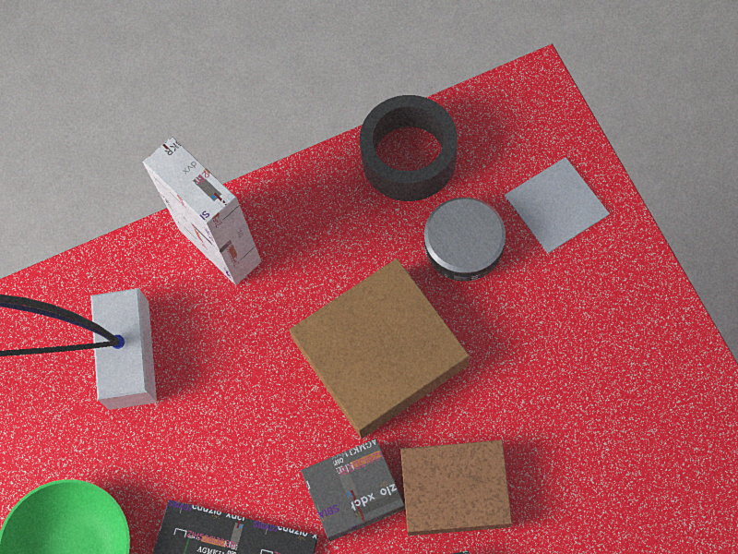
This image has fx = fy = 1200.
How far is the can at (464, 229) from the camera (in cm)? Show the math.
True size ~ 8.9 cm
Edge pixels: (464, 197), (464, 281)
Size in the image = 281 - 197 = 84 px
Distance = focal length * true size / size in the image = 1200 * 8.9 / 84 = 127.1 cm
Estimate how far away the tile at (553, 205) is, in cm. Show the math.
True size ~ 8.0 cm
Edge pixels: (526, 224), (586, 185)
Size in the image = sqrt((586 - 526)**2 + (224 - 185)**2) = 72 px
Distance = focal length * true size / size in the image = 1200 * 8.0 / 72 = 133.3 cm
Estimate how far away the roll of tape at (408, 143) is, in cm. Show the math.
True size ~ 11.3 cm
Edge pixels: (408, 95), (408, 200)
Size in the image = 200 - 95 = 105 px
Distance = focal length * true size / size in the image = 1200 * 11.3 / 105 = 129.1 cm
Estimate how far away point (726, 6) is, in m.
2.343
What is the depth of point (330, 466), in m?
1.181
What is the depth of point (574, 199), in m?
1.289
